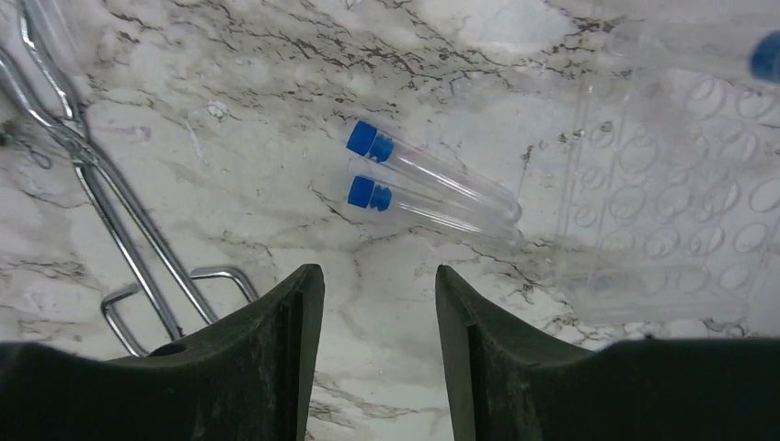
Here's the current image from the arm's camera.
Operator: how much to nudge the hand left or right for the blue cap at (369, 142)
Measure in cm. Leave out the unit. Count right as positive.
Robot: -0.4
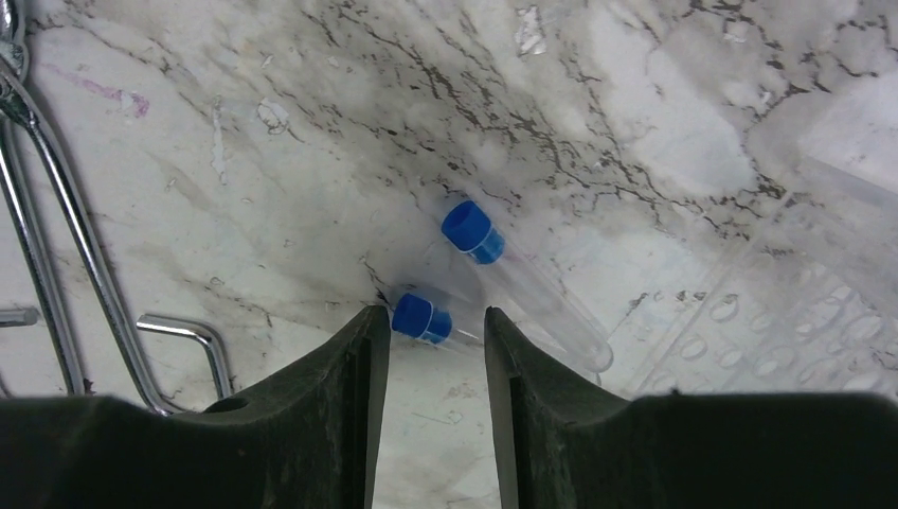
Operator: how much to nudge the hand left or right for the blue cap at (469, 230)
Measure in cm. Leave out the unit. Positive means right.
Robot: +1.0
